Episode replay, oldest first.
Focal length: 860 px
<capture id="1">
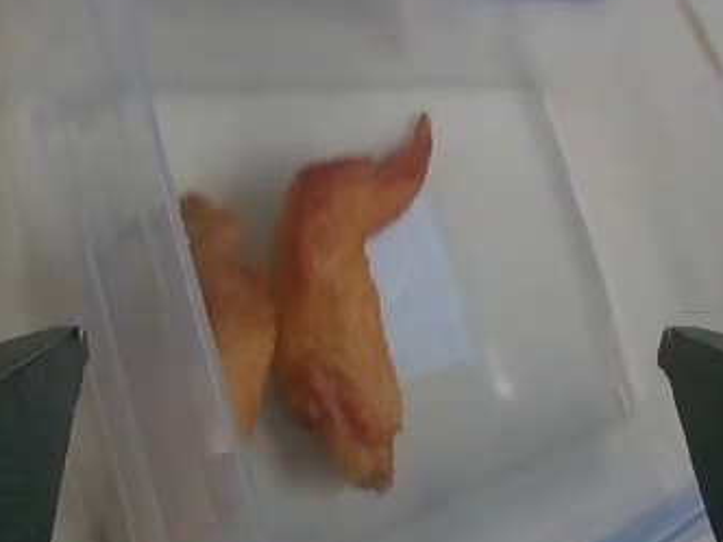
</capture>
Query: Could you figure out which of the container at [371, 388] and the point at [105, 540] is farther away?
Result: the container at [371, 388]
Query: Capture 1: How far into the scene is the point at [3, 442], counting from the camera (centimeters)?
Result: approx. 7.5 cm
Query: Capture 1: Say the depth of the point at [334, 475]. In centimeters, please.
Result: approx. 18.6 cm
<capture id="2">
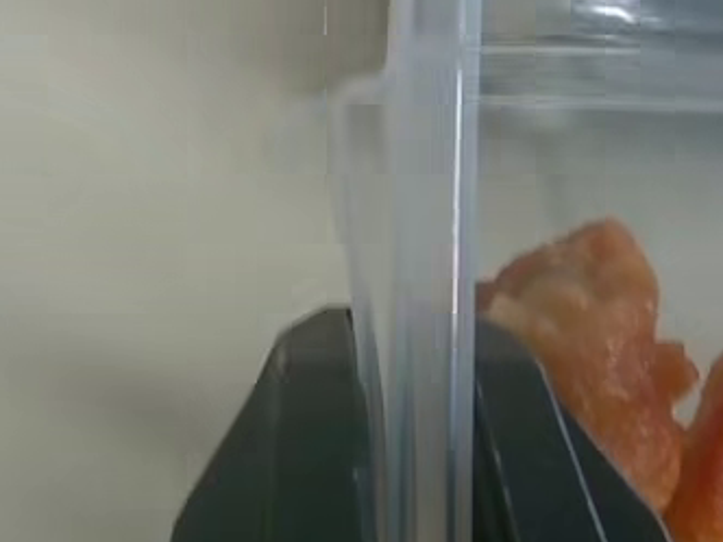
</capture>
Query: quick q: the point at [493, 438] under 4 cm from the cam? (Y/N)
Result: N
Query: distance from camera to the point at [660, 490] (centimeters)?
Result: approx. 10.0 cm
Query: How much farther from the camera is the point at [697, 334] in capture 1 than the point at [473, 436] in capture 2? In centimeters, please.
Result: 2.8 cm
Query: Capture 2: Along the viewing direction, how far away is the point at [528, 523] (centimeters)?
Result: approx. 6.3 cm
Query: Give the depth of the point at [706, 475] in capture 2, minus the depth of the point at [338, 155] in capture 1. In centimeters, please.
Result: -10.3 cm
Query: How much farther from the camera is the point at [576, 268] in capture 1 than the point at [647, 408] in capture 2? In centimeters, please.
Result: 15.4 cm
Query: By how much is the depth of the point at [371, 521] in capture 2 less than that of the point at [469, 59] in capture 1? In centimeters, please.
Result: 18.7 cm
